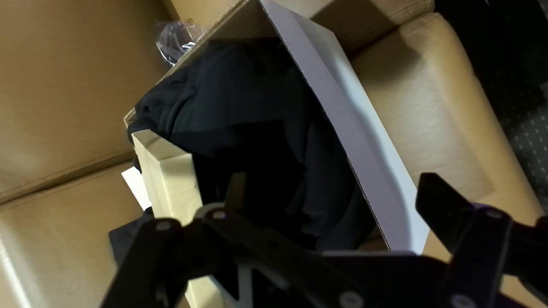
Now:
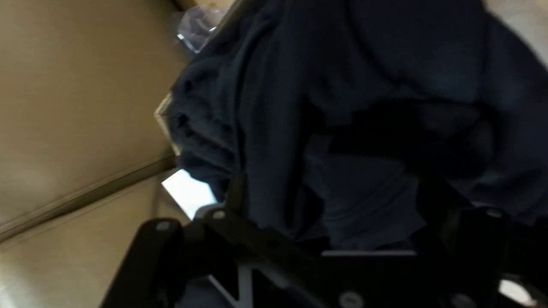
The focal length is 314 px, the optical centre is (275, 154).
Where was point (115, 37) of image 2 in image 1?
[100, 48]
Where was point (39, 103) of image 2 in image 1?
[34, 104]
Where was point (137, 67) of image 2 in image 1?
[116, 75]
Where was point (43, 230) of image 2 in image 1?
[30, 199]
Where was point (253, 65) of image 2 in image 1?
[179, 118]
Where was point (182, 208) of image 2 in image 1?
[134, 193]
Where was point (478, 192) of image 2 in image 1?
[301, 220]
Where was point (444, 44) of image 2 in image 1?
[285, 133]
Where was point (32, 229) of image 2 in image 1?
[22, 198]
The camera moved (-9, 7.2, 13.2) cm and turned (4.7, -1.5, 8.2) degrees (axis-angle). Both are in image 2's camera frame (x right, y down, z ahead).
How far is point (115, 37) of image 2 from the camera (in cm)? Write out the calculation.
Match in image 1: (100, 48)
Lens distortion: small
With the camera's turn undone = (100, 48) rotated by (-4.7, 1.5, -8.2) degrees = (103, 101)
Shift in y = 101 − 37 = 64 px
Pixels from centre = 101 − 154 = -53 px
Depth = (focal length × move down − pixels from centre × move ahead) / shift = (314 × 7.2 − (-53) × 13.2) / 64 = (2260.8 − (-699.6)) / 64 = 2960.4 / 64 = 46.3 cm
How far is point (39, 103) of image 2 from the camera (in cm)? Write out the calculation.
Match in image 1: (34, 104)
Lens distortion: small
With the camera's turn undone = (34, 104) rotated by (-4.7, 1.5, -8.2) degrees = (45, 164)
Shift in y = 164 − 103 = 61 px
Pixels from centre = 164 − 154 = 10 px
Depth = (focal length × move down − pixels from centre × move ahead) / shift = (314 × 7.2 − 10 × 13.2) / 61 = (2260.8 − 132) / 61 = 2128.8 / 61 = 34.9 cm
